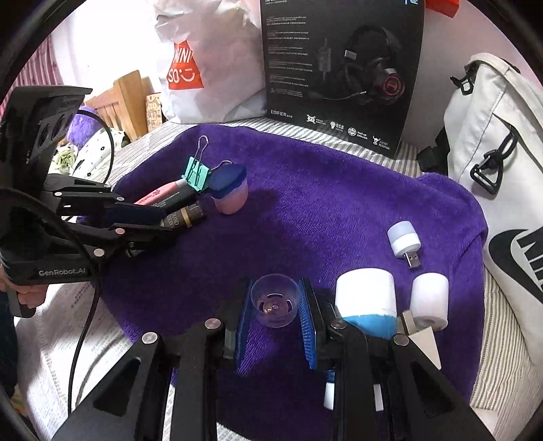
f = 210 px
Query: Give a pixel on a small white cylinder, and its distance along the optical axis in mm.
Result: (x=429, y=299), 94 millimetres
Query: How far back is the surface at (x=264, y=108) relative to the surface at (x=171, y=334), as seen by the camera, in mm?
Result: 189
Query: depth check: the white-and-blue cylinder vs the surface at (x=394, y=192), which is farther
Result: surface at (x=394, y=192)
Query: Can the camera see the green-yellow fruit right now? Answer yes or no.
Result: no
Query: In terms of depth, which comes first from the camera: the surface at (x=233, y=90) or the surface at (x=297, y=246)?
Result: surface at (x=297, y=246)
